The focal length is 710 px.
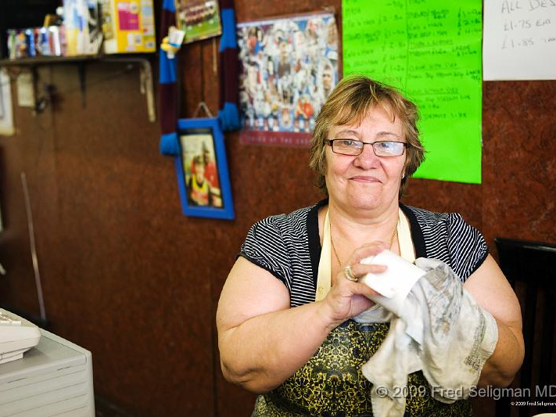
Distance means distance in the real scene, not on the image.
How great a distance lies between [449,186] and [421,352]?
0.79 metres

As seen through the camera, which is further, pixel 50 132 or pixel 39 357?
pixel 50 132

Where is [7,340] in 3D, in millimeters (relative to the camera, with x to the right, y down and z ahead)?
(-565, 276, 1470)

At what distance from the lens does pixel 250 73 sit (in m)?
2.77

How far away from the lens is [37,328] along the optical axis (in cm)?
154

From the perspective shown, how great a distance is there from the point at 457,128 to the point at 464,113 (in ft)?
0.17

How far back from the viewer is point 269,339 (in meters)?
1.64

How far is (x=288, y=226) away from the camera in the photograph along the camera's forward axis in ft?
6.20

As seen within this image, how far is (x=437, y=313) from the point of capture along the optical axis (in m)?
1.49

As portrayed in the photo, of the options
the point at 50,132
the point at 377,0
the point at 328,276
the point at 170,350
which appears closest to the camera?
the point at 328,276

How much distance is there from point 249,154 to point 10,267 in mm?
2718

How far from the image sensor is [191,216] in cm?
318

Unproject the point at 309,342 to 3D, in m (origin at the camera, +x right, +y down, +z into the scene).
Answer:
(0.07, 0.30, 1.59)

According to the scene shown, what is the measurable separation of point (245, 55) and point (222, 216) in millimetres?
678

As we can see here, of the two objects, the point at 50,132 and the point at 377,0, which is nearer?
the point at 377,0

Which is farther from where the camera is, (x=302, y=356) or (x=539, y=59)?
(x=539, y=59)

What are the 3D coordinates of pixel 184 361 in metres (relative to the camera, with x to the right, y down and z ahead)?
(-0.45, 0.73, 3.38)

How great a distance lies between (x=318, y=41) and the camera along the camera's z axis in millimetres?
2497

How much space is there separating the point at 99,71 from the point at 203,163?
0.99 meters

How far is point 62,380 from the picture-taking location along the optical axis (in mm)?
1501

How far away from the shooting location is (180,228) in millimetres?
3275

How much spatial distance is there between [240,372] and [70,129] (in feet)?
8.54

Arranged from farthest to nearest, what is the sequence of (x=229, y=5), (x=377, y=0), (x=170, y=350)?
1. (x=170, y=350)
2. (x=229, y=5)
3. (x=377, y=0)
